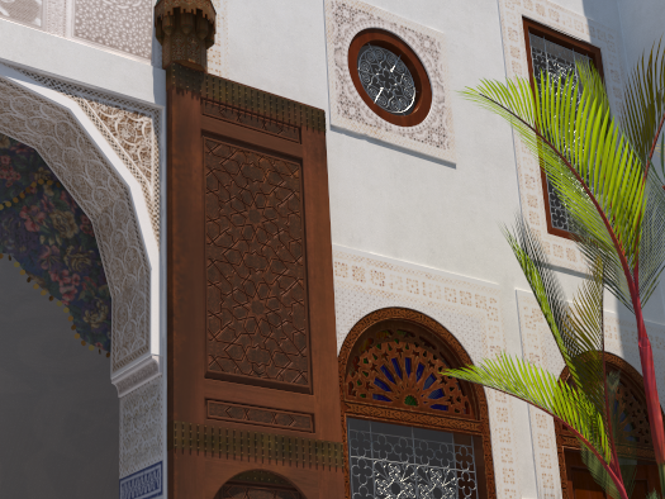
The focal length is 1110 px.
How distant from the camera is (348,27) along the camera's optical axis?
4058mm

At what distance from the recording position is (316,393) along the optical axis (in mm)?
3296

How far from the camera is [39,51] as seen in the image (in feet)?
10.5

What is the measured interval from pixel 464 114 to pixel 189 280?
60.8 inches

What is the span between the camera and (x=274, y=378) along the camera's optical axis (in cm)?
323

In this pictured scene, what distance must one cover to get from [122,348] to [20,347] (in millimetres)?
2294

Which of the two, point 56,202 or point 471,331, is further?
point 471,331

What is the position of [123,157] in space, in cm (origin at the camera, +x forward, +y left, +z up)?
(326, 61, 27)

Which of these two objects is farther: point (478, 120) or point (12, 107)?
point (478, 120)

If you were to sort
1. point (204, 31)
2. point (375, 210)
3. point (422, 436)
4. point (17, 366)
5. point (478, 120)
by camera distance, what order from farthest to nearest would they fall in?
point (422, 436) → point (17, 366) → point (478, 120) → point (375, 210) → point (204, 31)

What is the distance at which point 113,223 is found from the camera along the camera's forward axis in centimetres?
333

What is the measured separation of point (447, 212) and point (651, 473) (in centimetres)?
129

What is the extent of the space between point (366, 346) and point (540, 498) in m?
0.82

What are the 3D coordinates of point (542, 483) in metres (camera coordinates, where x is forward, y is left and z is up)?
(3.83, -0.72, -0.81)

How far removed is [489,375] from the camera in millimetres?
3168

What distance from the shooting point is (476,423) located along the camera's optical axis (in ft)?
12.3

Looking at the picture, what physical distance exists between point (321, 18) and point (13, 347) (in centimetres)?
238

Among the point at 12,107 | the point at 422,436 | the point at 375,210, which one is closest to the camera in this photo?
the point at 12,107

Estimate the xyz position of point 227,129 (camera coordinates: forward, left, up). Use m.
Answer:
(3.46, 0.33, 0.37)

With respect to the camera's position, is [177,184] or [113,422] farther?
[113,422]

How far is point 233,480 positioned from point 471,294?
1287mm

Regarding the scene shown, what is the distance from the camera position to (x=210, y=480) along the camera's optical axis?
117 inches

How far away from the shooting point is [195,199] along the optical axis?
10.8ft
